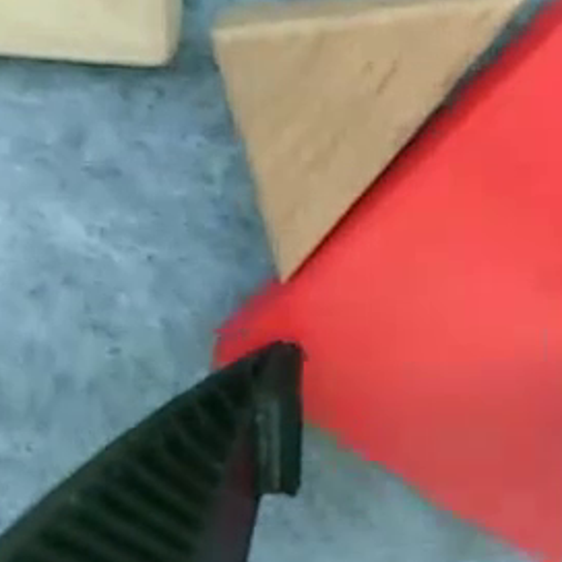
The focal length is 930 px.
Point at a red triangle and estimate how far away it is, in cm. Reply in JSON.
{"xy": [430, 315], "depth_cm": 11.6}
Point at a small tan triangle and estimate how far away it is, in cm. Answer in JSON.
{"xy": [333, 77], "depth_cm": 10.4}
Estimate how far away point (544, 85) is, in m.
0.10
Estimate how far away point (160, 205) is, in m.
0.12
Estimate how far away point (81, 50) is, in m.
0.10
